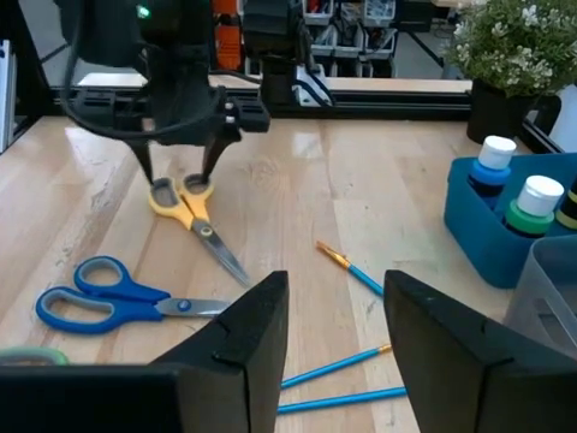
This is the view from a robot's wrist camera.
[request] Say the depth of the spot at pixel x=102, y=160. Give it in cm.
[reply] The distance from the camera to the spot at pixel x=102, y=160 is 50.1 cm.
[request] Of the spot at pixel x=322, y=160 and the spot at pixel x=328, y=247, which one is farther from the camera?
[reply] When the spot at pixel x=328, y=247 and the spot at pixel x=322, y=160 are compared by camera distance, the farther is the spot at pixel x=322, y=160.
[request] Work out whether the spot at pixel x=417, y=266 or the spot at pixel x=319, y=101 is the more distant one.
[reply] Between the spot at pixel x=417, y=266 and the spot at pixel x=319, y=101, the one lying at greater depth is the spot at pixel x=319, y=101.
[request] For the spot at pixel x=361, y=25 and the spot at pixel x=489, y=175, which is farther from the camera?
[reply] Of the spot at pixel x=361, y=25 and the spot at pixel x=489, y=175, the more remote from the camera is the spot at pixel x=361, y=25.
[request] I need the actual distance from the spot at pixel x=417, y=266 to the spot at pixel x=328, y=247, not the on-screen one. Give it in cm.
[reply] Measured point to point, the spot at pixel x=417, y=266 and the spot at pixel x=328, y=247 are 8.6 cm apart.
